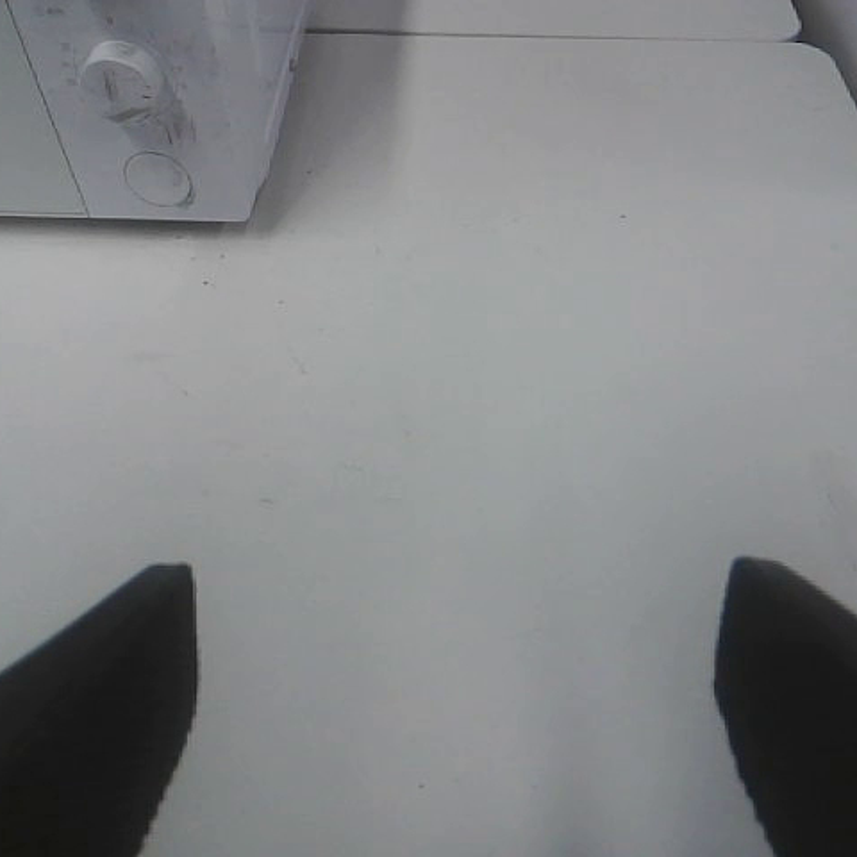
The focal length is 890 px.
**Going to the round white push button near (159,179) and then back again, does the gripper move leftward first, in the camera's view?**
yes

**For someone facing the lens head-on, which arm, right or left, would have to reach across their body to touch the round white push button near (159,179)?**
left

